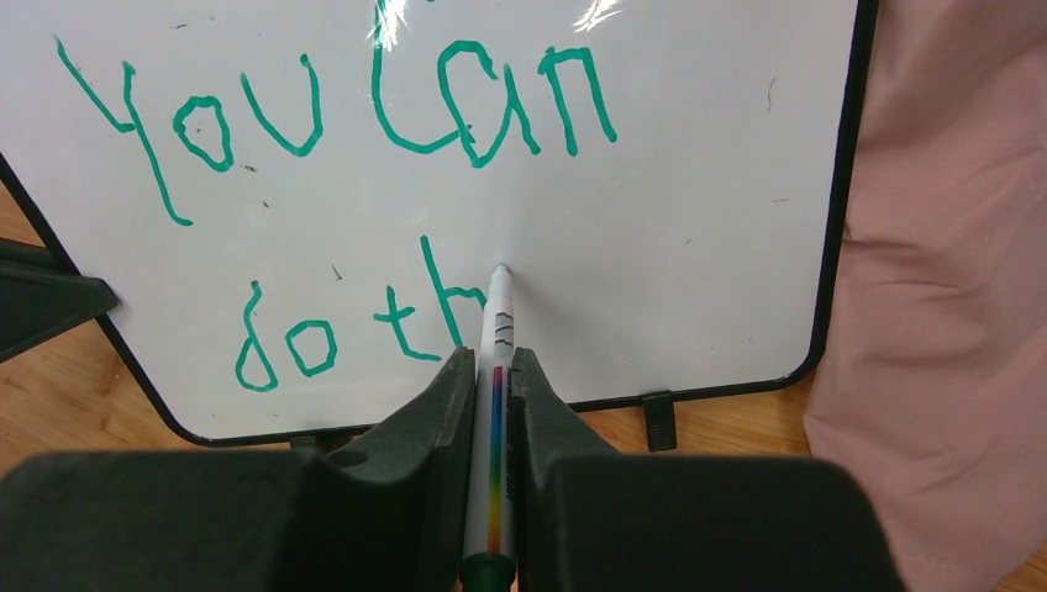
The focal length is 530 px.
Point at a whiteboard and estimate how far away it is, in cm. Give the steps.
Location: (289, 163)
Endpoints: (36, 220), (838, 220)
Apparent size = 838 - 36 = 802 px
Physical size: about 29.7 cm
Depth = focal length * physical size / apparent size = 530 * 29.7 / 802 = 19.6 cm
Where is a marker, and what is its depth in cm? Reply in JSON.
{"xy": [489, 554], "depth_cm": 8.3}
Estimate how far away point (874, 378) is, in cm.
20.9
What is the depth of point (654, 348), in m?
0.22
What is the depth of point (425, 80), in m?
0.17
